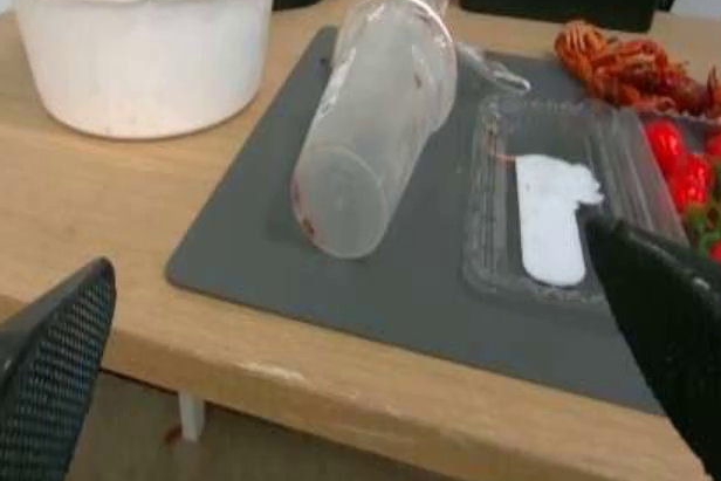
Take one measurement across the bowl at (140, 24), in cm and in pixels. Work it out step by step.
Physical span ≈ 18.0 cm
Opposite edges: (18, 24), (267, 24)
Span in pixels = 267 − 18 = 249 px
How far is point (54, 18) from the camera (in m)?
0.379
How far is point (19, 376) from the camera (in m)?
0.084
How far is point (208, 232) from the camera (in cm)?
34.5
